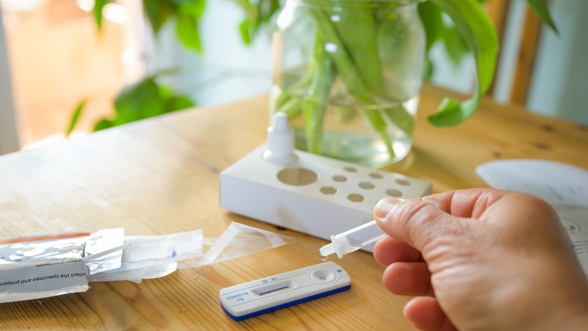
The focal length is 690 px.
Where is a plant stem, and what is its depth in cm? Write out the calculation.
Location: (350, 74)
Opposite edges: (311, 7), (394, 155)
Apparent size = sqrt((394 - 311)^2 + (155 - 7)^2) = 170 px
True size: about 11.0 cm
Depth = focal length * true size / apparent size = 690 * 11.0 / 170 = 44.6 cm
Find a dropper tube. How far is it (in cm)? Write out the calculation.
Location: (357, 238)
Opposite edges: (320, 254), (438, 203)
Apparent size = sqrt((438 - 320)^2 + (254 - 203)^2) = 129 px
True size: about 6.4 cm
Depth = focal length * true size / apparent size = 690 * 6.4 / 129 = 34.2 cm
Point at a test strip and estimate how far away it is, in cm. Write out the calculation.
Location: (283, 289)
Opposite edges: (222, 305), (347, 274)
Apparent size = sqrt((347 - 222)^2 + (305 - 274)^2) = 129 px
True size: about 6.4 cm
Depth = focal length * true size / apparent size = 690 * 6.4 / 129 = 34.2 cm
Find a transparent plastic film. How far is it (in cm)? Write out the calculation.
Location: (189, 252)
Opposite edges: (88, 278), (293, 238)
Apparent size = sqrt((293 - 88)^2 + (278 - 238)^2) = 209 px
True size: about 11.0 cm
Depth = focal length * true size / apparent size = 690 * 11.0 / 209 = 36.3 cm
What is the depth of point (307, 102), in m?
0.462
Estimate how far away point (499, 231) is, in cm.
29.3
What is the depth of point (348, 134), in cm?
46.8
